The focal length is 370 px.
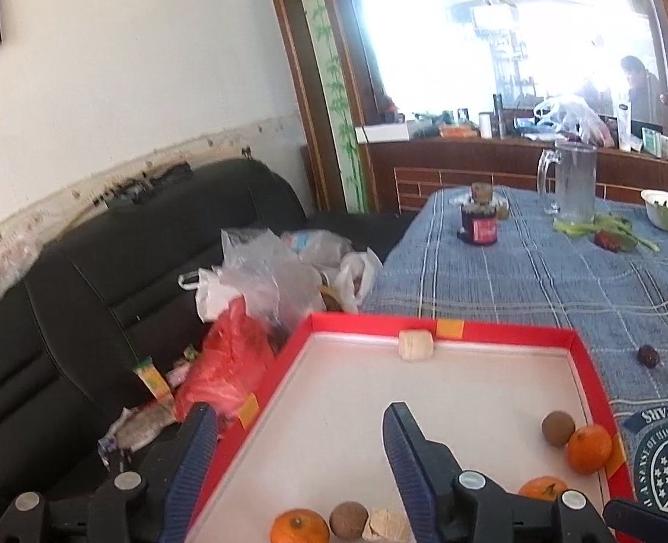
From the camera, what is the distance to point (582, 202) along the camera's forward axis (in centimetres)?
51.0

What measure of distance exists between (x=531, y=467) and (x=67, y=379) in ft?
2.98

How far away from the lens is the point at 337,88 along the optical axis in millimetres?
1417

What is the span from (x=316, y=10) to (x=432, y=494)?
1660mm

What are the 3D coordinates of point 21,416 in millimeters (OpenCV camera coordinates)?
(-714, 312, 558)

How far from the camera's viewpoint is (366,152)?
1.37m

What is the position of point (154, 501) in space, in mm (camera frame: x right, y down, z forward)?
(-37, 47, 59)

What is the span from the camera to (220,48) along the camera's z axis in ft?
4.28

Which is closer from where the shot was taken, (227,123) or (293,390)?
(293,390)

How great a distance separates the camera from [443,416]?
24.1 cm

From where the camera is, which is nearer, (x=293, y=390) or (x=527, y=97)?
(x=293, y=390)

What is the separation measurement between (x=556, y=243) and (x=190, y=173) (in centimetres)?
108.8

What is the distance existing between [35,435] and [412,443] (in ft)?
2.95

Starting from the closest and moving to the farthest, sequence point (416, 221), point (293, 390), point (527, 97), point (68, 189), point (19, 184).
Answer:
point (293, 390) < point (416, 221) < point (19, 184) < point (68, 189) < point (527, 97)

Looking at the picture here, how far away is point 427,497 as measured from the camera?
2.61 inches

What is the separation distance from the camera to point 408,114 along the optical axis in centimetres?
133.8

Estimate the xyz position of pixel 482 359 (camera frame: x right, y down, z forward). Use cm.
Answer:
(13.0, 7.3, 29.4)

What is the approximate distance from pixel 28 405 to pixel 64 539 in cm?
87.4

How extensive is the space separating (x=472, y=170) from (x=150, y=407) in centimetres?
117.4

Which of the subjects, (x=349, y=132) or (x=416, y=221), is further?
(x=349, y=132)

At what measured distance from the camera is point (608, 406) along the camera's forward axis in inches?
7.44

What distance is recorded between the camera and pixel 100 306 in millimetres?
781

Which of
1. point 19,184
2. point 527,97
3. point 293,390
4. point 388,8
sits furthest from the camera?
point 388,8
